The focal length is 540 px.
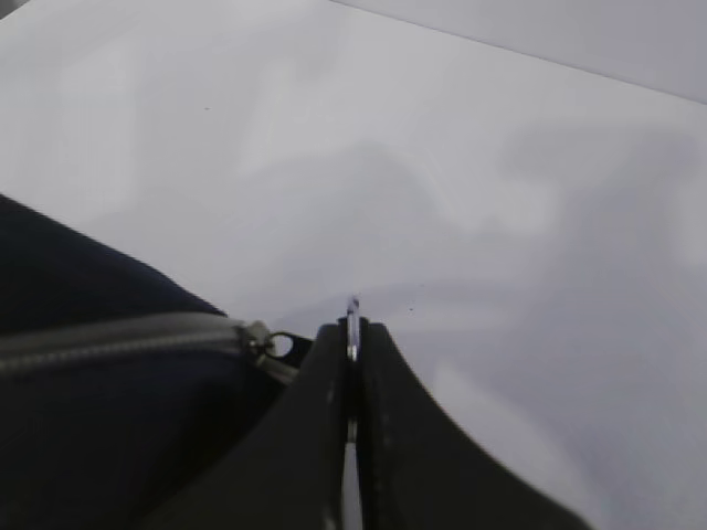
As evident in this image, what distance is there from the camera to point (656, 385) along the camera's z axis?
228 mm

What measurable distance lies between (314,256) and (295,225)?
0.082 ft

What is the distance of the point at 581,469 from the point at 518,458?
0.078ft

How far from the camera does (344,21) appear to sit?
39.9 cm

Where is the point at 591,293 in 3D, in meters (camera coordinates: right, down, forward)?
(0.110, 0.023, 0.255)

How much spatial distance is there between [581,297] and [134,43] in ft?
1.247

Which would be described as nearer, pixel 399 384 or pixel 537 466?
pixel 399 384

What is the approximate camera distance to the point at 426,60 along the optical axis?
36.2 centimetres

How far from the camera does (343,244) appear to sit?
0.965 ft

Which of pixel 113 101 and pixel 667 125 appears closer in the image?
pixel 667 125

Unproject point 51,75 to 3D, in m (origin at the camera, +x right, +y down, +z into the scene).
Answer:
(-0.239, -0.133, 0.429)

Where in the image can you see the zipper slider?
(261, 342)

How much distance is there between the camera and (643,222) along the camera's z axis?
27.0 centimetres

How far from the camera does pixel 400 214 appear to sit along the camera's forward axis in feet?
0.981

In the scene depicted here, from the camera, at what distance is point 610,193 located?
283 mm

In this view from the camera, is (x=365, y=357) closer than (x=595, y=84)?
Yes

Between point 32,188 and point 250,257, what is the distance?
0.172m

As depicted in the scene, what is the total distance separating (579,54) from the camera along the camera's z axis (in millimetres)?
322
